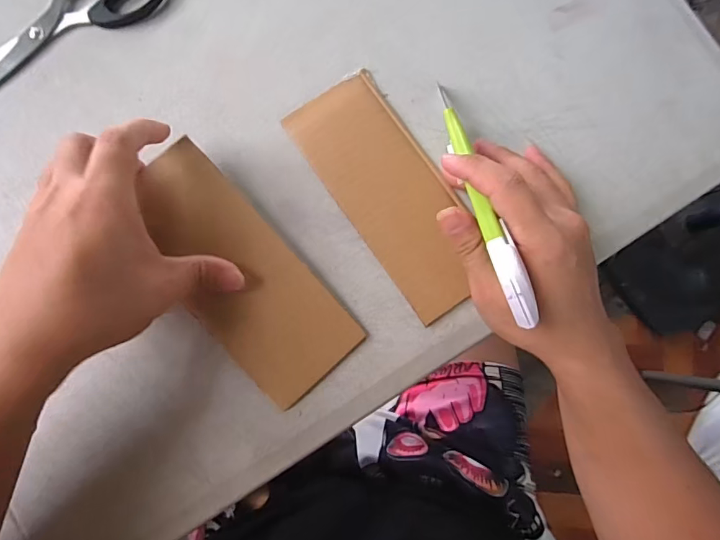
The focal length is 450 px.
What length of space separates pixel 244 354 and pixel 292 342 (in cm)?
3.1

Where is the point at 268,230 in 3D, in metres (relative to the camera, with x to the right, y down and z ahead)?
(-0.061, -0.026, 0.303)

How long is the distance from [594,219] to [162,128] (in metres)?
0.304

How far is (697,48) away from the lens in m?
0.361

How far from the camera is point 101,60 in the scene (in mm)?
329

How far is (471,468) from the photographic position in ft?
1.517

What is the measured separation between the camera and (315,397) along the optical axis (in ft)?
0.991

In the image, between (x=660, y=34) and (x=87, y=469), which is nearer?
(x=87, y=469)

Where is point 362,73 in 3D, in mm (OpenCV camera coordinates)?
(2, -146, 337)

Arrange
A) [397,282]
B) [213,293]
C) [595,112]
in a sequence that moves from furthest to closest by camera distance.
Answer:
[595,112]
[397,282]
[213,293]

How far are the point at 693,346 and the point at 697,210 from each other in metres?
0.338

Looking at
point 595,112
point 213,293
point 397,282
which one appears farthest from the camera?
point 595,112

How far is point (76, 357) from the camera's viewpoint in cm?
22.1

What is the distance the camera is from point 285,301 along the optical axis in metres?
0.300

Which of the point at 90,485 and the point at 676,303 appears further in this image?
the point at 676,303

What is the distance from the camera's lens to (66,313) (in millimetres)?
210

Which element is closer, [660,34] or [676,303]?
[660,34]

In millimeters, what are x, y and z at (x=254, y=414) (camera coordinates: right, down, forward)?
(-69, 94, 296)

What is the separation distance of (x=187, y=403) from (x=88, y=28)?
279 mm

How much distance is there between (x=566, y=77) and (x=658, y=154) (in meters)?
0.093

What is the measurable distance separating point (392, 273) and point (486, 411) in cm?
26.3

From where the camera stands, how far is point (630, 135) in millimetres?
353

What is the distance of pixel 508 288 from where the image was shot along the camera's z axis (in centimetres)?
24.4
